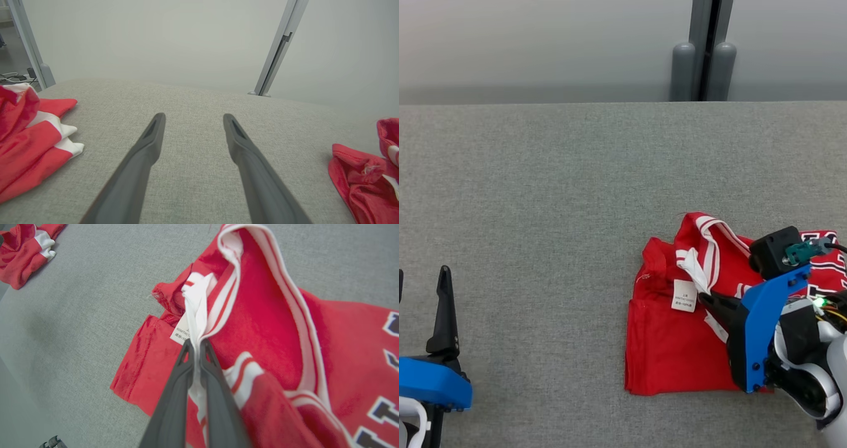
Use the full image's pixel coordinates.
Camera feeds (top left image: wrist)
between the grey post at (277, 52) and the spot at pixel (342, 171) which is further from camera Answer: grey post at (277, 52)
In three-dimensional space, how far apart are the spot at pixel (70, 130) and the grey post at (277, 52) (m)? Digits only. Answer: 0.697
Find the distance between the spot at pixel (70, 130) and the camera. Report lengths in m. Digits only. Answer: 0.193
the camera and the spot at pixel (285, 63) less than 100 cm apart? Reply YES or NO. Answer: YES
